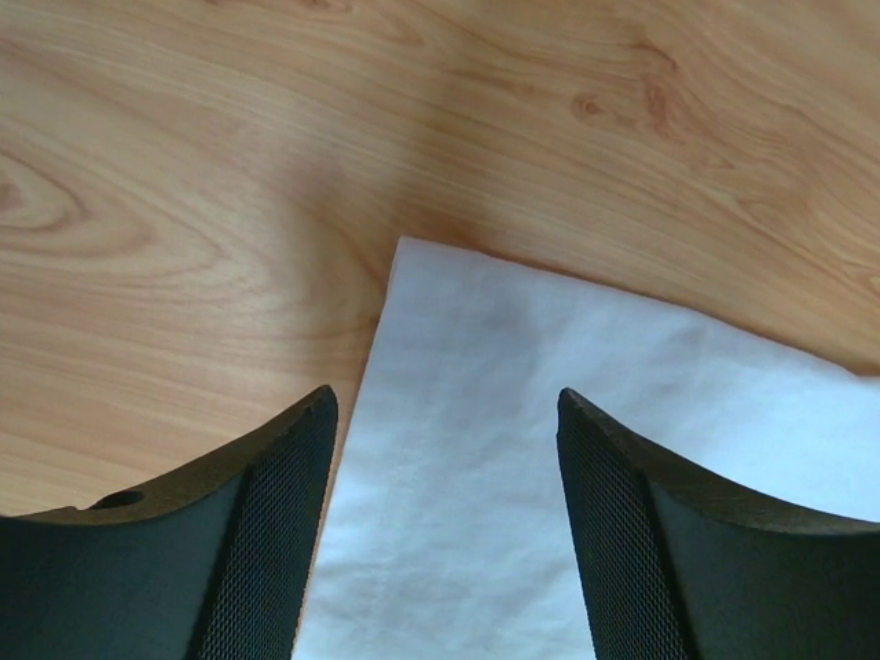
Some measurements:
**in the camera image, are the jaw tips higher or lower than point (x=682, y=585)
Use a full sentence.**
The jaw tips are higher in the camera image.

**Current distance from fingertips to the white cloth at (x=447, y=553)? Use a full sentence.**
The white cloth at (x=447, y=553) lies roughly 7.1 cm from the fingertips.

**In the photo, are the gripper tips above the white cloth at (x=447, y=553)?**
Yes.

